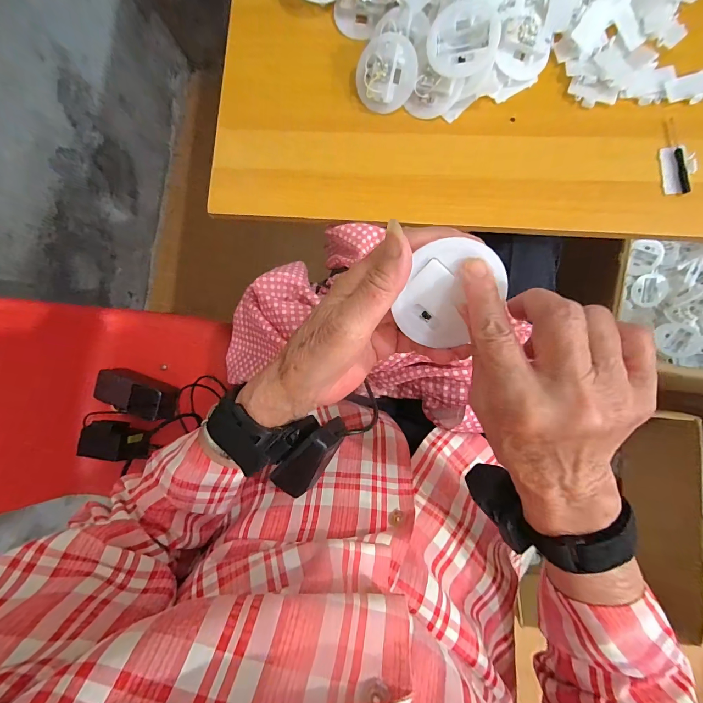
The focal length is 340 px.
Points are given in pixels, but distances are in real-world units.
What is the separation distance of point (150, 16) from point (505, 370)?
1136mm

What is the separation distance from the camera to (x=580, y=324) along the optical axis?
162 mm

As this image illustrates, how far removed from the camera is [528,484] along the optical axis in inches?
7.95

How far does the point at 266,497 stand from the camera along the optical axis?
0.296 m

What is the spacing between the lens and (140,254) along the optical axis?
90.1 cm

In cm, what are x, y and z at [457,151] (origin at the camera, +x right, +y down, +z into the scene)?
(11.6, -21.8, 37.7)

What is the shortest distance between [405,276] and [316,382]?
7.9 cm

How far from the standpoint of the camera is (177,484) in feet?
0.812

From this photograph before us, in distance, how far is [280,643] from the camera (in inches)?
6.26

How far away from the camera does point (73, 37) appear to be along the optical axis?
25.60 inches

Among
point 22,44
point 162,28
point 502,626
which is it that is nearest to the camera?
point 502,626

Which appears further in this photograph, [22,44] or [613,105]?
[22,44]

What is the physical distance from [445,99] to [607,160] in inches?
7.00

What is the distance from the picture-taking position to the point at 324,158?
15.51 inches

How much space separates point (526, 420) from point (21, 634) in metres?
0.268

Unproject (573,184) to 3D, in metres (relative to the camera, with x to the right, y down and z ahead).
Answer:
(0.230, -0.173, 0.357)

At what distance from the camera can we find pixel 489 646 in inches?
10.80

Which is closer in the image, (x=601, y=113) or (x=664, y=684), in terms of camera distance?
(x=664, y=684)

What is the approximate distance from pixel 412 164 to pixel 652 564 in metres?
0.752

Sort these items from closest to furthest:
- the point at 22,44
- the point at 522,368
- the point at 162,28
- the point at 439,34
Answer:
1. the point at 522,368
2. the point at 439,34
3. the point at 22,44
4. the point at 162,28

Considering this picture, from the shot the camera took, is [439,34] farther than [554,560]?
Yes

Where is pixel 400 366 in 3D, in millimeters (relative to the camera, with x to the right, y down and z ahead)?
(49, 15, 342)

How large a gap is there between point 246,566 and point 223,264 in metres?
0.866
